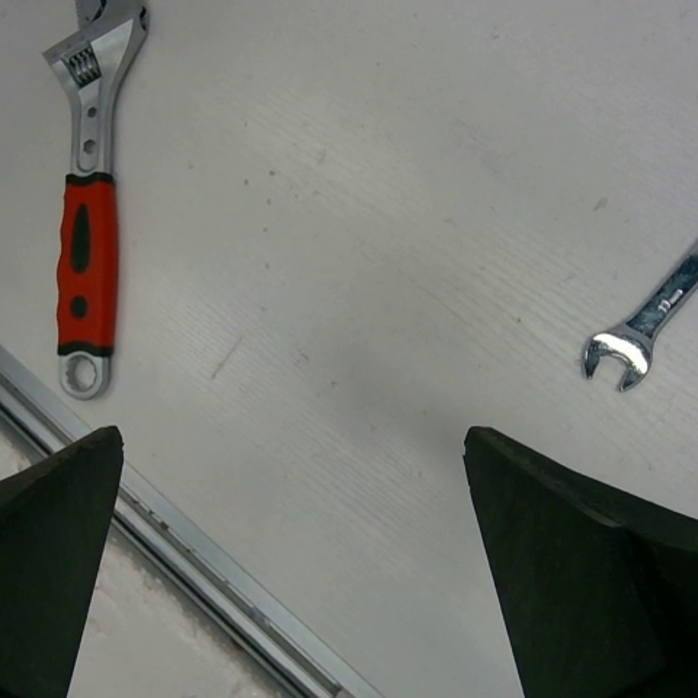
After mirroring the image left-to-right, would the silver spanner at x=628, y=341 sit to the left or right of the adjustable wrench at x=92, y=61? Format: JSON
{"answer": "left"}

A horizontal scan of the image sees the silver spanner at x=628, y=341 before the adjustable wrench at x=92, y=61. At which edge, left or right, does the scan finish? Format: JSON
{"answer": "left"}

